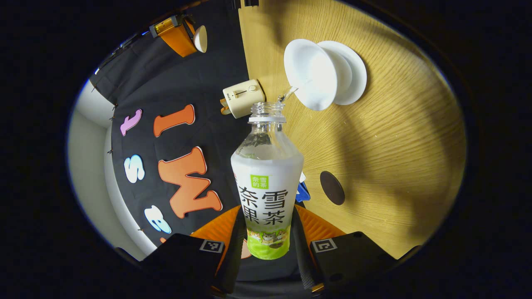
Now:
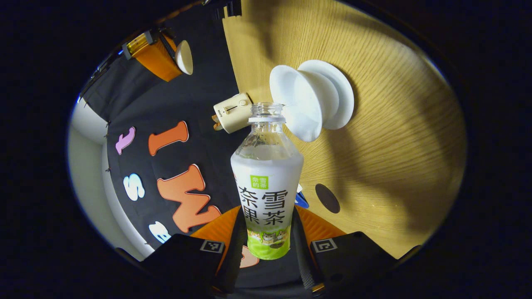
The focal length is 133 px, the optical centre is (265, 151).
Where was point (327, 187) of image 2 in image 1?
[333, 174]
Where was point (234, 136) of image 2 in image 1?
[240, 121]
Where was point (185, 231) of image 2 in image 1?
[181, 216]
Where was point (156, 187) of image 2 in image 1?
[157, 169]
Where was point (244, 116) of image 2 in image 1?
[252, 101]
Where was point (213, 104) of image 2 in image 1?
[223, 87]
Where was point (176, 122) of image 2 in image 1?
[183, 105]
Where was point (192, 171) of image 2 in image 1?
[195, 153]
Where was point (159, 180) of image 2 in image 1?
[161, 162]
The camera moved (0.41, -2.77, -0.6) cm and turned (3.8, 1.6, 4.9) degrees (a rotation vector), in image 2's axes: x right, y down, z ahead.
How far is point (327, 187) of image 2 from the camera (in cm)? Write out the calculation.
Match in image 1: (333, 174)
Lens distortion: too large to triangulate
Estimated depth ≈ 24.9 cm
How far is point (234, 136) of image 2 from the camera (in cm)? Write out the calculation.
Match in image 1: (240, 121)
Lens distortion: too large to triangulate
Estimated depth ≈ 65.9 cm
